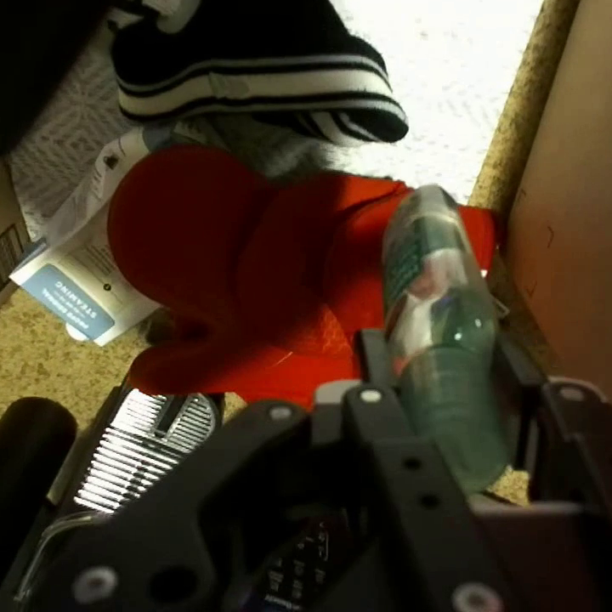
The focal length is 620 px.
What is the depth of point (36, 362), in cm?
61.4
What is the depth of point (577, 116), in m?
0.402
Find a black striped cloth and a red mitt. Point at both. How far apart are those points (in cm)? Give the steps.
Black striped cloth: pixel (252, 85), depth ≈ 41.4 cm
Red mitt: pixel (285, 281), depth ≈ 43.7 cm
Difference in the image plane ≈ 13.1 cm
Depth difference = 43.7 - 41.4 = 2.3 cm
Total distance = √(difference in the image plane² + depth difference²) = √(13.1² + 2.3²) = 13.3 cm
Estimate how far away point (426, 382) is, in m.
0.146
